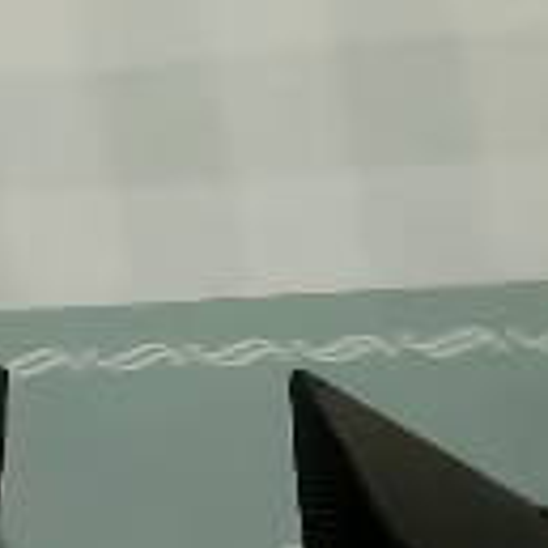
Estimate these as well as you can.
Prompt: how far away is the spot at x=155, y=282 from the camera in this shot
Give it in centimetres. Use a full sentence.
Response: The distance between the camera and the spot at x=155, y=282 comes out to 33.5cm.

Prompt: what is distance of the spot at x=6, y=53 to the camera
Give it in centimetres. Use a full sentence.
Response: The estimated depth of the spot at x=6, y=53 from the camera is 31.6cm.

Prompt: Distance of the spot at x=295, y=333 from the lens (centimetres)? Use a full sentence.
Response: The camera sees the spot at x=295, y=333 at a depth of 33.9cm.

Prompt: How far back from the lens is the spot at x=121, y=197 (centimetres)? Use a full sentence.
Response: The z-distance from the camera to the spot at x=121, y=197 is 32.8cm.

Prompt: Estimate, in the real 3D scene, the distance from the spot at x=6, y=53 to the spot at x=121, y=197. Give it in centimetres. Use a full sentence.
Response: The vector from the spot at x=6, y=53 to the spot at x=121, y=197 has a length of 5.9cm.

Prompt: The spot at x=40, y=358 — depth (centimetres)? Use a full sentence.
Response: From the viewpoint of this photo, the spot at x=40, y=358 is 33.9cm away.

